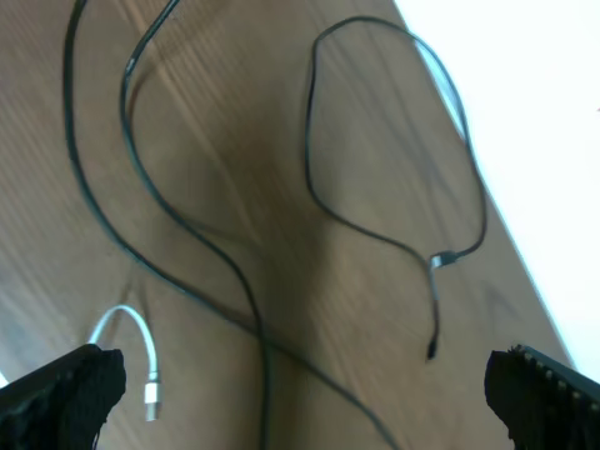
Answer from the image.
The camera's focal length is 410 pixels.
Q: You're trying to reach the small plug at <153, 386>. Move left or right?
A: left
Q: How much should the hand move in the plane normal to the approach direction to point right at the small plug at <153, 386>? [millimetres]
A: left 120 and down 178
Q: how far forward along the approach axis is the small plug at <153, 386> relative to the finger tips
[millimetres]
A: 155
